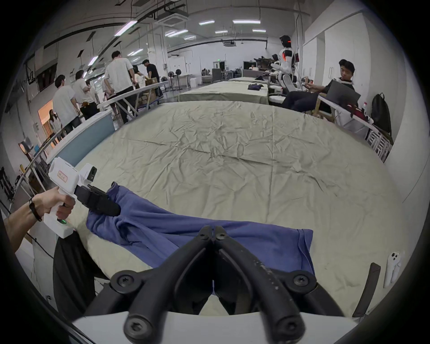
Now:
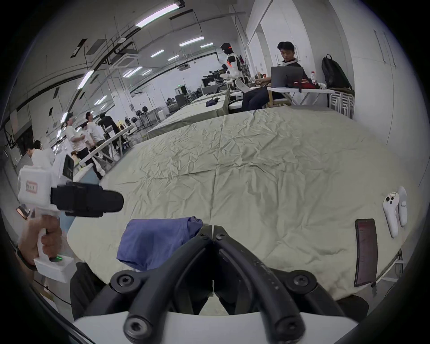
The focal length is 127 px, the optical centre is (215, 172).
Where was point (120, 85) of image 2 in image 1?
[159, 43]
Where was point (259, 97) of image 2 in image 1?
[306, 102]
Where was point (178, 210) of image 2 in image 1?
[224, 202]
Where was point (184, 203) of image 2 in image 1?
[232, 196]
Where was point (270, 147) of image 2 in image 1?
[325, 164]
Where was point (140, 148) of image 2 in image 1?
[170, 108]
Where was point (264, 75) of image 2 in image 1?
[311, 81]
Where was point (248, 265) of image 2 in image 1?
on the gripper
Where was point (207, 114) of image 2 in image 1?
[249, 97]
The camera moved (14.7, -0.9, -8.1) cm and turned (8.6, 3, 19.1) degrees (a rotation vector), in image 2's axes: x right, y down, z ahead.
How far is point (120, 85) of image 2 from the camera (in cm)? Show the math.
In image 1: (159, 43)
Lens distortion: too large to triangulate
Depth by eye ≈ 524.3 cm
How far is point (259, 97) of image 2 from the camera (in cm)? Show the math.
In image 1: (306, 102)
Lens distortion: too large to triangulate
Depth by eye ≈ 132.0 cm
